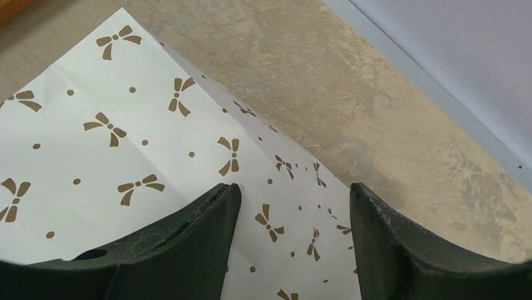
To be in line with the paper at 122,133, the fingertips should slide 2.9 inches left.
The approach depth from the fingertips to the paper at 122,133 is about 0.6 inches.
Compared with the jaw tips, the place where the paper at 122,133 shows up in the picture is higher.
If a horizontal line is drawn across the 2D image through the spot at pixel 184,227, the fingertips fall above it.
